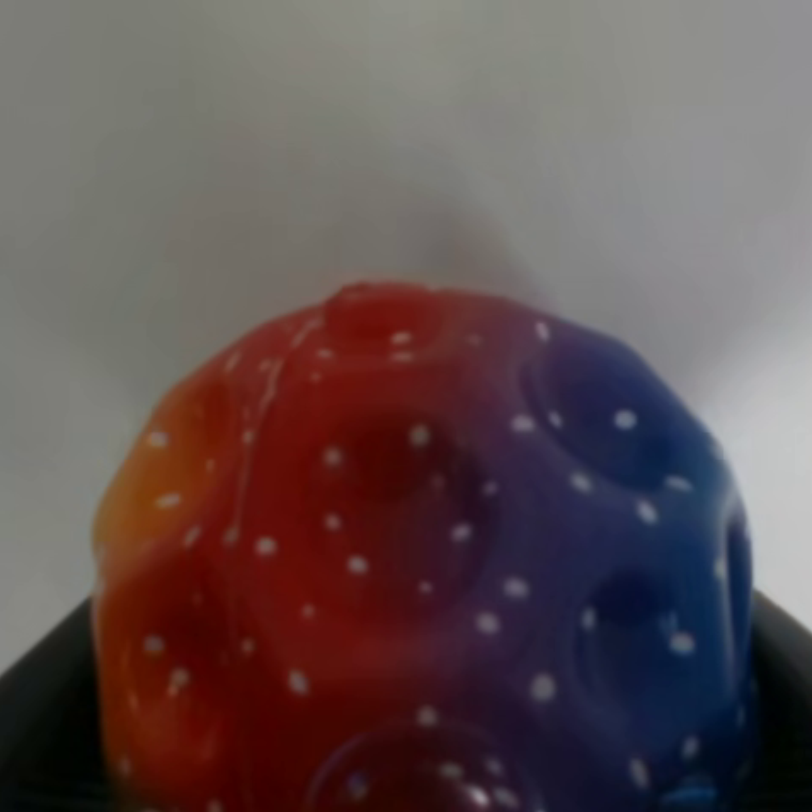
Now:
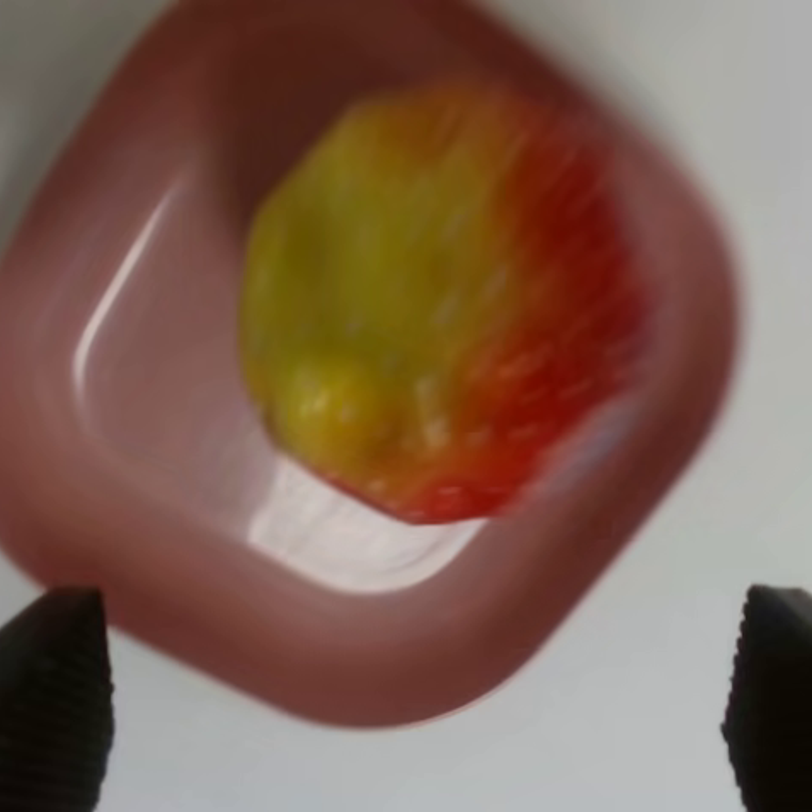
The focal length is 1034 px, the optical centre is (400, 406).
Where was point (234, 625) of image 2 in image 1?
out of view
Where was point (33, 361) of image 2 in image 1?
out of view
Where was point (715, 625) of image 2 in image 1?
out of view
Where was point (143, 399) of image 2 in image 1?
out of view
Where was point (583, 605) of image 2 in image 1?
out of view
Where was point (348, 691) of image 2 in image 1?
out of view
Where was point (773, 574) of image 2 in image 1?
out of view
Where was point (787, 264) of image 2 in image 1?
out of view
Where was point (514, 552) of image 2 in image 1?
out of view
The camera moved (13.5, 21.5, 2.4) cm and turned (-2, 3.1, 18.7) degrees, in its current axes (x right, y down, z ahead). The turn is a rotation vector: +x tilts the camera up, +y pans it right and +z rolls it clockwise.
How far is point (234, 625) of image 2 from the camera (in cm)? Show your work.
In image 1: out of view, so can't triangulate
Estimated depth ≈ 22.2 cm
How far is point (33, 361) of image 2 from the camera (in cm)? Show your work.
In image 1: out of view, so can't triangulate
Estimated depth ≈ 19.6 cm
